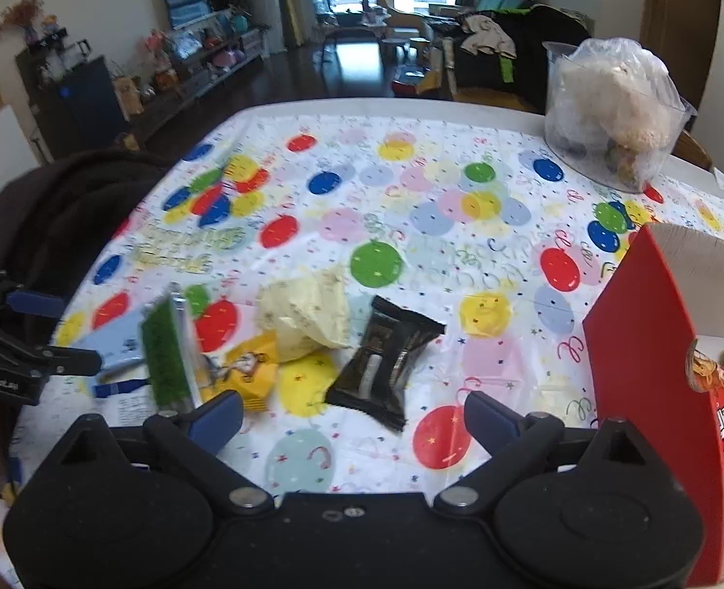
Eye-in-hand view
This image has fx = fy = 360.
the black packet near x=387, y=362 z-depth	22 cm
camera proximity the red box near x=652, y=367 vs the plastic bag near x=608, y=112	The red box
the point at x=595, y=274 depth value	28 cm
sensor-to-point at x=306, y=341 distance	23 cm
